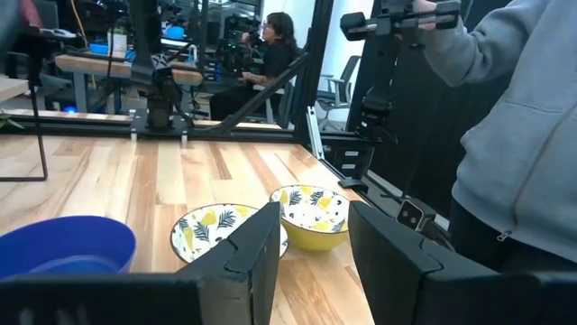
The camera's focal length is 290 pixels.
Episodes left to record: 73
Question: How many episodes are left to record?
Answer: 73 episodes

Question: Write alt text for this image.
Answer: View past two black gripper fingers toward colourful dishes on a wooden tabletop in a workshop.

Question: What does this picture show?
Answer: A gripper's dark jaws reach over a wooden table holding a blue bowl, a patterned plate and a yellow patterned bowl, with people nearby.

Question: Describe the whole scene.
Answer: Dishes sit on a light wooden tabletop in front of a black gripper, with a black metal frame around the work area. A person in a grey zip-up top stands on the right with a hand on a dark device. Behind the frame, a person with dark hair sits near desks and office chairs.

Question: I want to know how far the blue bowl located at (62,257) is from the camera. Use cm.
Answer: 29.9 cm

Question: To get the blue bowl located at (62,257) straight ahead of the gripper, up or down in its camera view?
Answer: Down

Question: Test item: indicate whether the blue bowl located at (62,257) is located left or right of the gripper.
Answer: Left

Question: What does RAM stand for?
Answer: Random access memory

